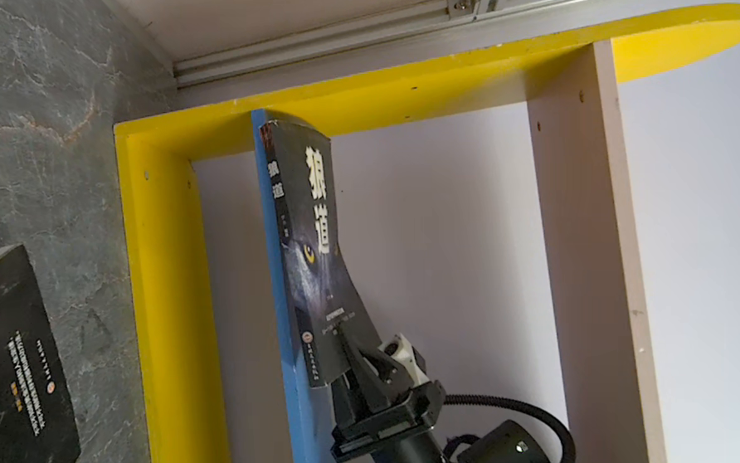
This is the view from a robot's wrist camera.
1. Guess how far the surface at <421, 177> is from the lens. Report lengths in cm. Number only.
70.5
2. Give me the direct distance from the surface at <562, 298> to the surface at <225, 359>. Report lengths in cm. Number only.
38.4
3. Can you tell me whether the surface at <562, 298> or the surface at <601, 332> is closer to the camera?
surface at <601, 332>
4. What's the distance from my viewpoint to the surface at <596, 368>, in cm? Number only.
56.2
